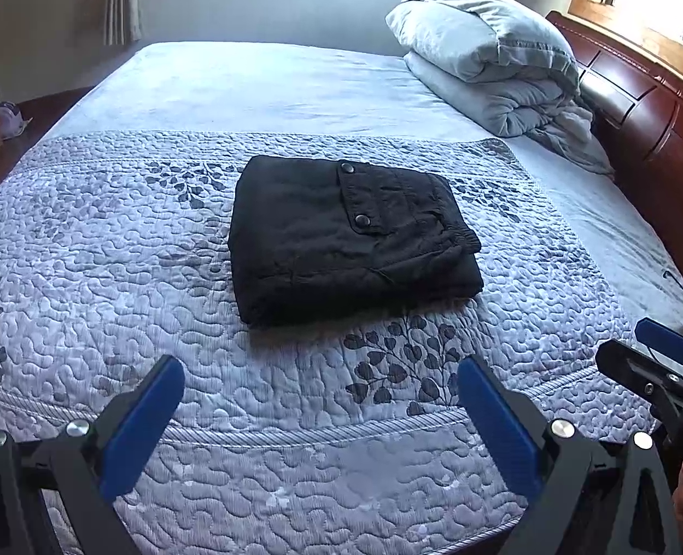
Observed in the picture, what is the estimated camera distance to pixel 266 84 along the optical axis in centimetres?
90.2

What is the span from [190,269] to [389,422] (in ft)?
0.978

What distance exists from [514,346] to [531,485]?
40.0 cm

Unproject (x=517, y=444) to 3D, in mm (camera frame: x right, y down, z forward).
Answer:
(49, 46, 76)

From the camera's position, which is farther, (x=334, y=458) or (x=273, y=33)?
(x=273, y=33)

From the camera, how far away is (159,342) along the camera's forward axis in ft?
1.046

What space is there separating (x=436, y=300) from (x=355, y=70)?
42.10 inches

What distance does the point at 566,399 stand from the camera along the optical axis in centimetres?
37.9

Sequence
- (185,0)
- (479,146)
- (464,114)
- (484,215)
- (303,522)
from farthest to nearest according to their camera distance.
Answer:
(185,0)
(464,114)
(479,146)
(484,215)
(303,522)

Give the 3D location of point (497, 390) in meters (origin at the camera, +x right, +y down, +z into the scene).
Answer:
(0.049, 0.035, 0.094)

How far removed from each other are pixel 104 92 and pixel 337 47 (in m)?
1.447

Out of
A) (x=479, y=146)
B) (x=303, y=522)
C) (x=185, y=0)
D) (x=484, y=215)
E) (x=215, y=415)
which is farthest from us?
(x=185, y=0)

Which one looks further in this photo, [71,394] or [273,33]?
[273,33]

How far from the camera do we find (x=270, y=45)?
1187 millimetres

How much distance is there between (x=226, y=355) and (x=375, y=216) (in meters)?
0.239

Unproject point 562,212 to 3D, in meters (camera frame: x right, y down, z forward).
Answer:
(0.547, -0.154, 0.689)

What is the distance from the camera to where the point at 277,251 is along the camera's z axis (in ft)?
1.092

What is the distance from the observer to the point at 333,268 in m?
0.338

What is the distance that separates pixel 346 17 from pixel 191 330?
6.660 feet

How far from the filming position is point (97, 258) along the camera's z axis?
1.208 ft

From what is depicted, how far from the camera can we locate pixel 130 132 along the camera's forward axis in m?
0.611

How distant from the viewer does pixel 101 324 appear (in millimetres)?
311
